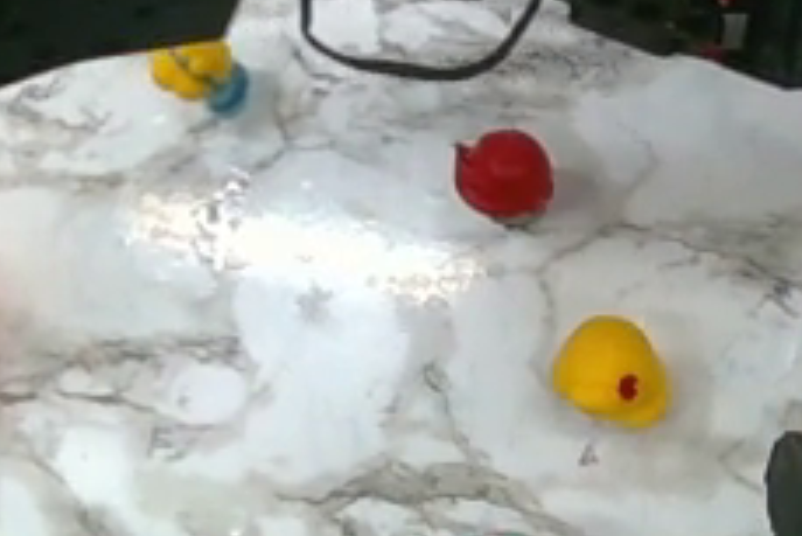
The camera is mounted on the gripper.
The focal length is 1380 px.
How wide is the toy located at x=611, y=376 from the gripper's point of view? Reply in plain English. 0.043 m wide.
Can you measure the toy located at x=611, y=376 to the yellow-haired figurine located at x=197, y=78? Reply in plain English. It's about 0.208 m.
